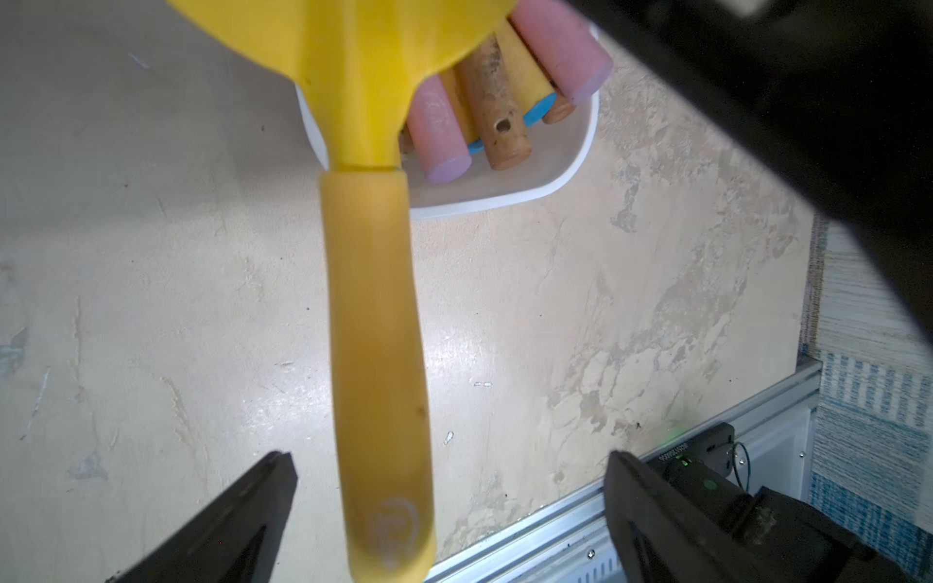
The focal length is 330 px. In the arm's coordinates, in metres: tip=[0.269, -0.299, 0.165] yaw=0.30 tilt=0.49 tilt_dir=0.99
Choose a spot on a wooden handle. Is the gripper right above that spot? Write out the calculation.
Wooden handle: at (481, 69)
Spot straight below the gripper: (371, 326)
Gap right in the picture: about 0.043 m
Gap up in the picture: about 0.131 m
Picture right, in the arm's axes = (cos(yaw), sin(yaw)) = (cos(0.30), sin(0.30)) = (0.955, 0.296)
Picture up, in the arm's axes = (-sin(yaw), cos(yaw)) = (-0.296, 0.955)
Move = gap right * picture right + gap up * picture up = 0.043 * (0.955, 0.296) + 0.131 * (-0.296, 0.955) = (0.002, 0.138) m
New position = tip + move = (0.269, -0.299) + (0.002, 0.138) = (0.271, -0.161) m
Length of the move = sqrt(0.002^2 + 0.138^2) = 0.138 m
Lined up (within 0.02 m)? 0.138 >= 0.02, so no
